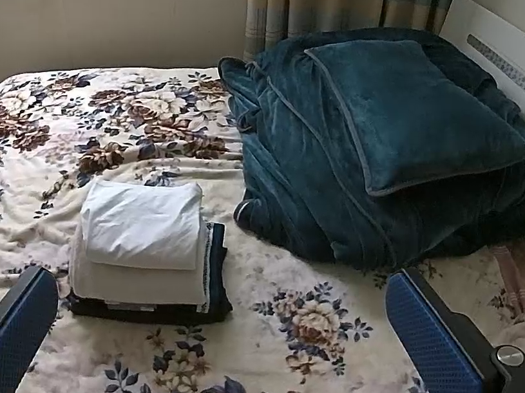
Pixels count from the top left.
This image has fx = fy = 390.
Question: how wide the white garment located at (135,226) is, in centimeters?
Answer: 22.0cm.

